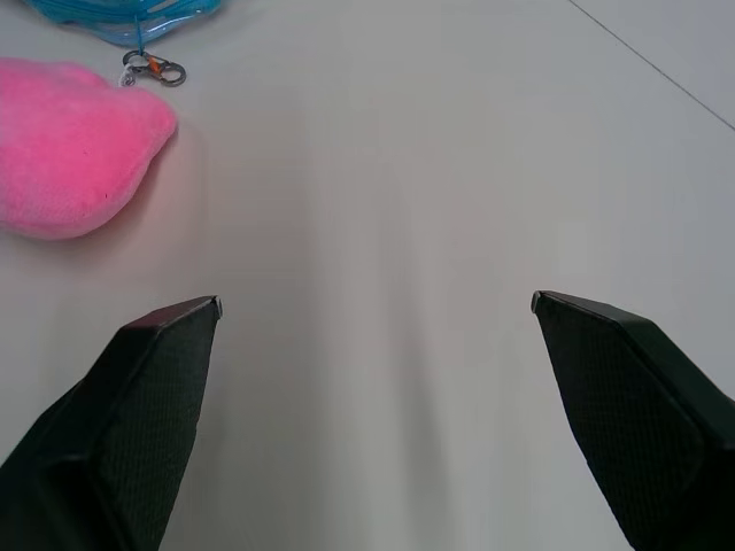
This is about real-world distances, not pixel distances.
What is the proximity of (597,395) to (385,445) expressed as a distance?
10.6 centimetres

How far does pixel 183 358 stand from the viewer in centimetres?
8.0

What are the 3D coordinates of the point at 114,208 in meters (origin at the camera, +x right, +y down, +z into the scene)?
(-0.094, -0.026, 0.173)

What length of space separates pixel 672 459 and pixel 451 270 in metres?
0.143

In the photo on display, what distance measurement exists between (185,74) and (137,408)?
231 millimetres

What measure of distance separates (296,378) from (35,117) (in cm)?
13.9

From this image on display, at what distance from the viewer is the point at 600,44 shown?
0.276 metres

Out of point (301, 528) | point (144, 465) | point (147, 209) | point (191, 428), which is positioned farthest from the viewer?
point (147, 209)

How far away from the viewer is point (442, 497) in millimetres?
159

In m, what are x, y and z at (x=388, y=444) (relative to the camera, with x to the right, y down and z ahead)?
(0.011, 0.063, 0.168)

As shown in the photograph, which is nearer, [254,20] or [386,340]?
[386,340]

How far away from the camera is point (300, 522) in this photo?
15.4 cm

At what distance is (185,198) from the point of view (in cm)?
21.2

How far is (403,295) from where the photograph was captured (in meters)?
0.195

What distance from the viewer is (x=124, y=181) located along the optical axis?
17.6 cm

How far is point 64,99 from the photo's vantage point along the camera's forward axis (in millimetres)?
175

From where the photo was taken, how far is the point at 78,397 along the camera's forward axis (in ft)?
0.199

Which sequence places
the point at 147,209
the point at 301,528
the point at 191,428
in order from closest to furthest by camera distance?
1. the point at 191,428
2. the point at 301,528
3. the point at 147,209

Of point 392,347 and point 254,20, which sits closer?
point 392,347

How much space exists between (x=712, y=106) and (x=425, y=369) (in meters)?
0.234

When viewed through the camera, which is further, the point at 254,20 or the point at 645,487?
the point at 254,20

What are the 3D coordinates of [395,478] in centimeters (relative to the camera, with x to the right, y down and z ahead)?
(1.3, 7.3, 16.3)

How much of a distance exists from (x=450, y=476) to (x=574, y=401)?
92 millimetres
